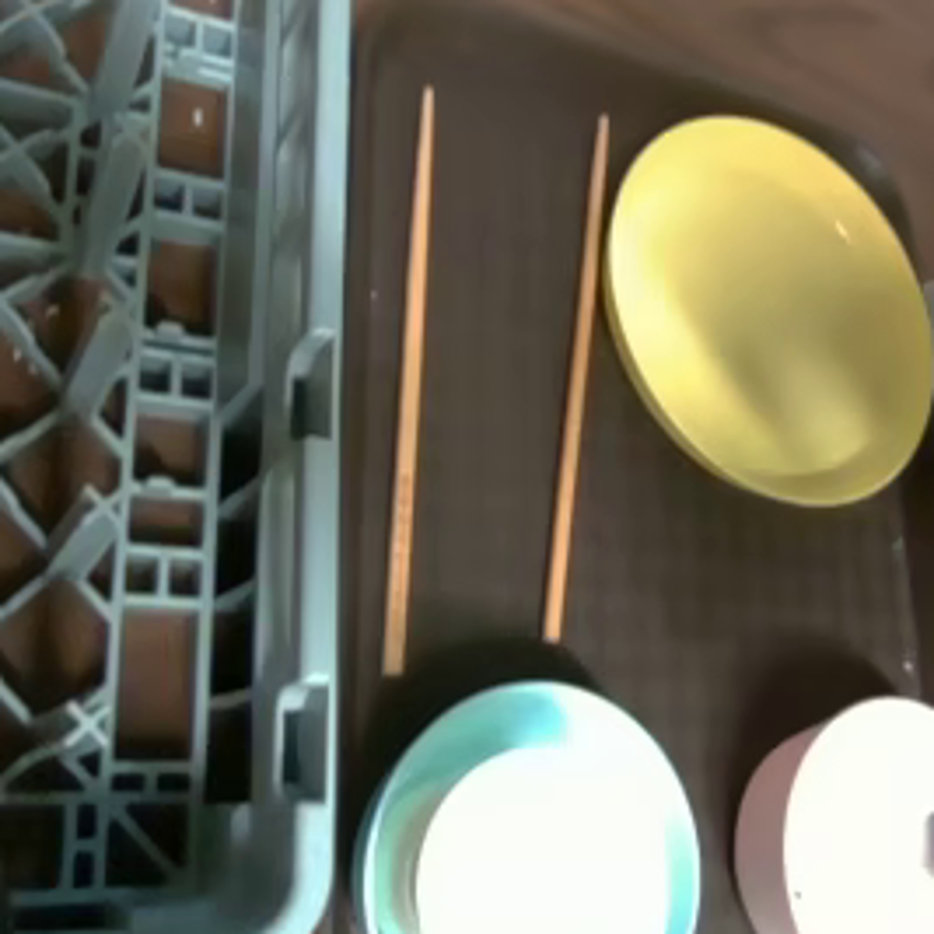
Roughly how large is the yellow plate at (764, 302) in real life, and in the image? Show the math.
Real size ~ 18.2 cm
Edge pixels: (676, 131), (859, 497)
Apparent size = sqrt((859 - 676)**2 + (497 - 131)**2) = 409 px
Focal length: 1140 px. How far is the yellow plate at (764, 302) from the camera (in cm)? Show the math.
Distance = focal length * real size / apparent size = 1140 * 18.2 / 409 = 50.7 cm
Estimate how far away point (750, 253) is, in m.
0.528
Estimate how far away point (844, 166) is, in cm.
57.1
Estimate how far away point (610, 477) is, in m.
0.465
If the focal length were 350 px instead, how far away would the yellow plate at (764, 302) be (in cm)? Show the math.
Distance = focal length * real size / apparent size = 350 * 18.2 / 409 = 15.6 cm
